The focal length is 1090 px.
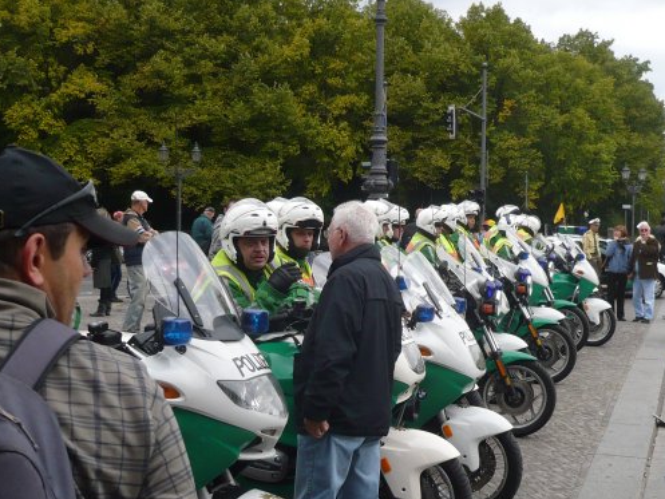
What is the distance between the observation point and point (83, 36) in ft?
139

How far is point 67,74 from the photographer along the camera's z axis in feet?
141

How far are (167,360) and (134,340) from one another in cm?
24

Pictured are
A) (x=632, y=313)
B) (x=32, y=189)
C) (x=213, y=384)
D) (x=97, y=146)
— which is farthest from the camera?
(x=97, y=146)

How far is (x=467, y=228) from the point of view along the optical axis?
12519mm

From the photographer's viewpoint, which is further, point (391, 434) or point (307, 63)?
point (307, 63)

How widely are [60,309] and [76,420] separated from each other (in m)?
0.24

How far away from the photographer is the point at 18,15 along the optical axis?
135ft

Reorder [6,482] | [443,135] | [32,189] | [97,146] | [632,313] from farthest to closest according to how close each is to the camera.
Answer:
[443,135], [97,146], [632,313], [32,189], [6,482]

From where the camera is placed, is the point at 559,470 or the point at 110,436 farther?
the point at 559,470

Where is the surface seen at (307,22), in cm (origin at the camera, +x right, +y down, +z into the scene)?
(-106, -962, 4677)

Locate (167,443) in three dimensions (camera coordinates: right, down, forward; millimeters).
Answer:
(-278, 328, 1851)

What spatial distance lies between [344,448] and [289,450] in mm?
446

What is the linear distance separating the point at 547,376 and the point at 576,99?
5122cm

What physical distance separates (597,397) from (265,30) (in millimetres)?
35844

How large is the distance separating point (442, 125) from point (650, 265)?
34.1 m

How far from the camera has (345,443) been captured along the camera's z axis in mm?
4633

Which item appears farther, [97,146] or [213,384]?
[97,146]

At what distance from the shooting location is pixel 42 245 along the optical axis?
1849 millimetres

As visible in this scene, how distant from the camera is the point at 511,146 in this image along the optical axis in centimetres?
5297

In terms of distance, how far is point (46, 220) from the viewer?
1846mm

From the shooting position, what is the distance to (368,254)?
472 centimetres

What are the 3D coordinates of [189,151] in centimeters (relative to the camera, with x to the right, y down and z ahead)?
(-540, -368, 4178)
